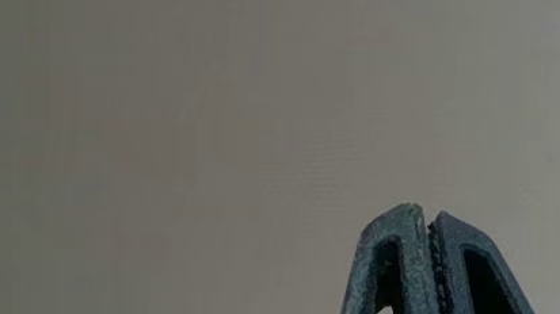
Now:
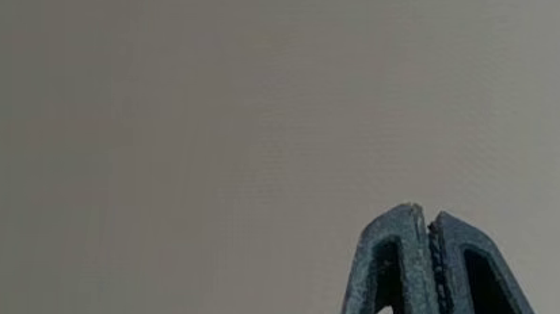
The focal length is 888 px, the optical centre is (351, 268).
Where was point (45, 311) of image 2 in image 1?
[46, 311]
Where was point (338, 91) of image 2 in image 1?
[338, 91]
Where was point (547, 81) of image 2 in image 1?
[546, 81]
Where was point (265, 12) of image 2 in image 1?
[265, 12]
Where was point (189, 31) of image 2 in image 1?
[190, 31]
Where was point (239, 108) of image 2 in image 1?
[240, 108]
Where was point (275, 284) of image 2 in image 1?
[276, 284]
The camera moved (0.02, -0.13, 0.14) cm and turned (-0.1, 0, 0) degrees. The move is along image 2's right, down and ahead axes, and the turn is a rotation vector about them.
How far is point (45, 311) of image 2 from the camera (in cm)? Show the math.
Same point in image 1: (46, 311)
Lens distortion: small
Without the rotation = (46, 311) rotated by (0.1, 0, 0) degrees = (46, 309)
Disparity in y = 309 - 311 = -2 px, too small to triangulate
Estimated depth ~ 56.9 cm
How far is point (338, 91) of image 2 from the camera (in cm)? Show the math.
Same point in image 1: (338, 91)
Lens distortion: small
Without the rotation = (338, 91) rotated by (0.1, 0, 0) degrees = (338, 89)
Disparity in y = 89 - 91 = -2 px, too small to triangulate
Estimated depth ~ 49.1 cm
